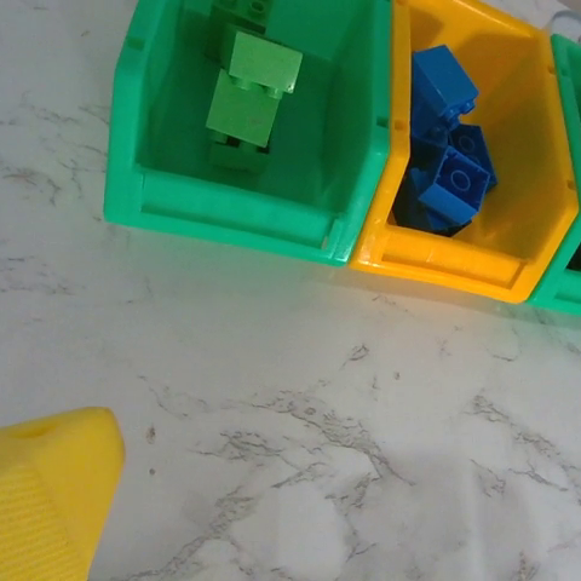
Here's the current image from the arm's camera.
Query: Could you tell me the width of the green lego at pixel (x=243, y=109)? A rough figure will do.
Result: About 0.03 meters.
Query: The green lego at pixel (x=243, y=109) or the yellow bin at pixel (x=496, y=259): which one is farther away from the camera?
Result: The yellow bin.
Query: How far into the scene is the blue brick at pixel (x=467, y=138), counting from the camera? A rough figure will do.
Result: About 0.33 meters.
